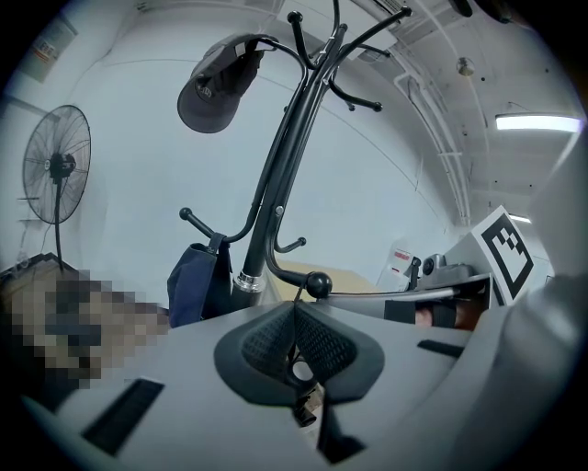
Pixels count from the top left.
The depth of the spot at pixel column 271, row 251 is 0.6 feet.
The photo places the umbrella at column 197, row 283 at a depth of 0.6 feet.
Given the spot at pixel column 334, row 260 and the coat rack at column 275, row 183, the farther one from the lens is the spot at pixel column 334, row 260.
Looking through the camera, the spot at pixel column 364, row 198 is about 4.7 feet away.
